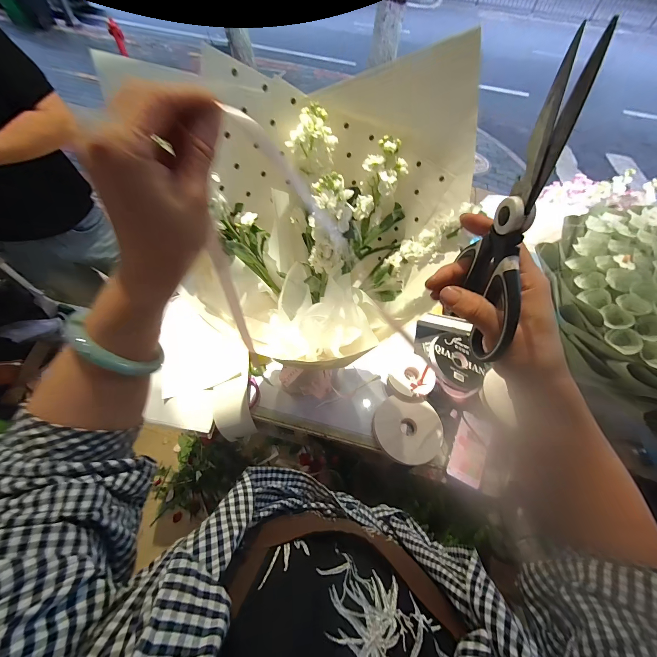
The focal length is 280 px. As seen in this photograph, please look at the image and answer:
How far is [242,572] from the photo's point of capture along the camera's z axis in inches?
8.62

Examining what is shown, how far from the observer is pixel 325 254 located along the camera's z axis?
1.244 ft

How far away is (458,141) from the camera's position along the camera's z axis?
0.338 metres

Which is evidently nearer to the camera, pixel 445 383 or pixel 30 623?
pixel 30 623

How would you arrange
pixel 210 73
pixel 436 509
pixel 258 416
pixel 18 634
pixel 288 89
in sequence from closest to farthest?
pixel 18 634, pixel 210 73, pixel 288 89, pixel 258 416, pixel 436 509

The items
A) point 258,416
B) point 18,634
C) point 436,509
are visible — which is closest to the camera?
point 18,634

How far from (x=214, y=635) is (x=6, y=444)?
20.0cm

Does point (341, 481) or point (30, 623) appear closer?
point (30, 623)

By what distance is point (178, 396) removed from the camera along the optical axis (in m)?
0.616

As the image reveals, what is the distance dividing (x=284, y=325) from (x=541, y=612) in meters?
0.409

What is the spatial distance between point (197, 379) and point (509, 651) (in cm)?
61.2

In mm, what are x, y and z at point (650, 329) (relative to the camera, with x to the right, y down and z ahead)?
(569, 2, 493)

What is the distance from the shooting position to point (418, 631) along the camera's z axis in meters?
0.199

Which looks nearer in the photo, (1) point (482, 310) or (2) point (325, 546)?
(1) point (482, 310)

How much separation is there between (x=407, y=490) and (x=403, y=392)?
26.1cm

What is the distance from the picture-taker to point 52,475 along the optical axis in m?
0.192

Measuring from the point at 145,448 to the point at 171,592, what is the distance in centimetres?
134.1

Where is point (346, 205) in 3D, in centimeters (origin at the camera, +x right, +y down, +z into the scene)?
(2.1, -15.0, 34.2)

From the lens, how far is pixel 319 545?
254 mm

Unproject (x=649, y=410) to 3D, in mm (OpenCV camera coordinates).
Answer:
(565, 144, 491)

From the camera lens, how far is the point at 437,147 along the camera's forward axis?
1.160ft

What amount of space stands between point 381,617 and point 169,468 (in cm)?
129.2

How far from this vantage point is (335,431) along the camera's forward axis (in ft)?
2.013
